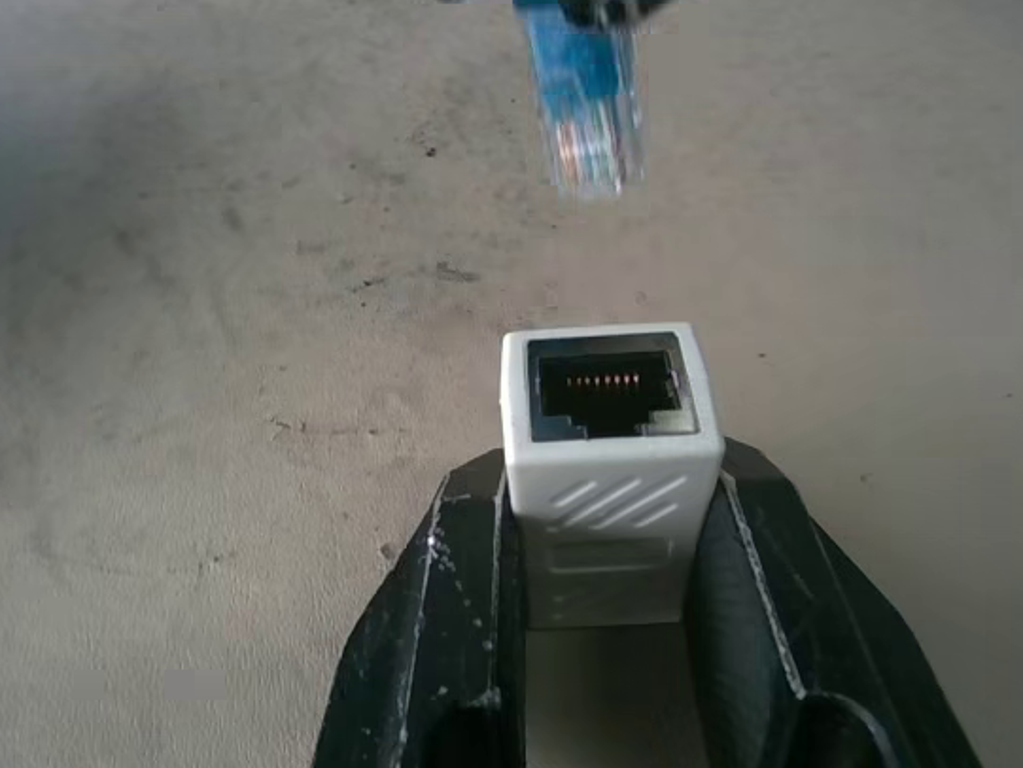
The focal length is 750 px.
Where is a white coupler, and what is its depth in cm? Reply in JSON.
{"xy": [607, 470], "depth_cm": 7.2}
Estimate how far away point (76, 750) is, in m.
0.084
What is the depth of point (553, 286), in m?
0.129
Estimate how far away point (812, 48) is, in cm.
17.2
